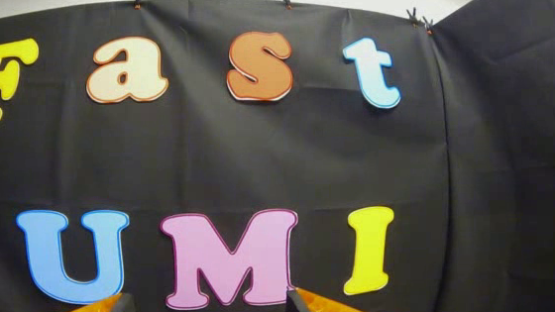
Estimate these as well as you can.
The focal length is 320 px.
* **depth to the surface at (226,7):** 87.2 centimetres.
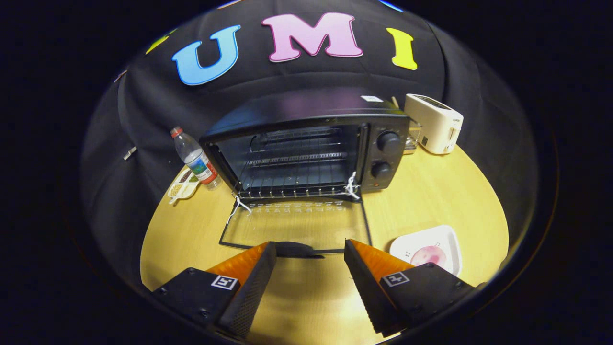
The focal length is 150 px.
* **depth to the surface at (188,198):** 35.2 centimetres.
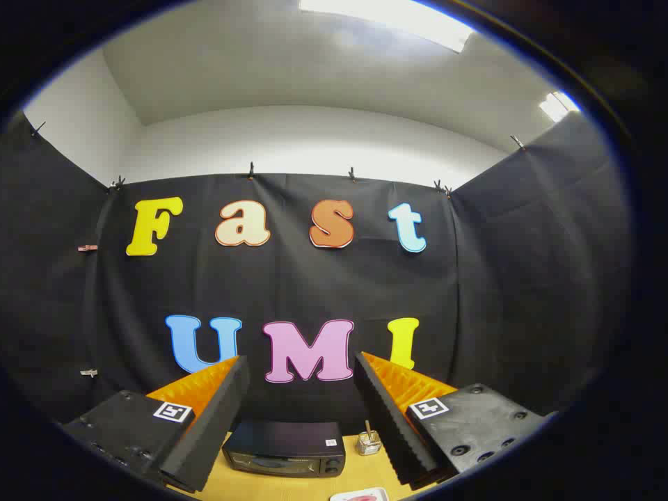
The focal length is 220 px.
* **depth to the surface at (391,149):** 144.8 centimetres.
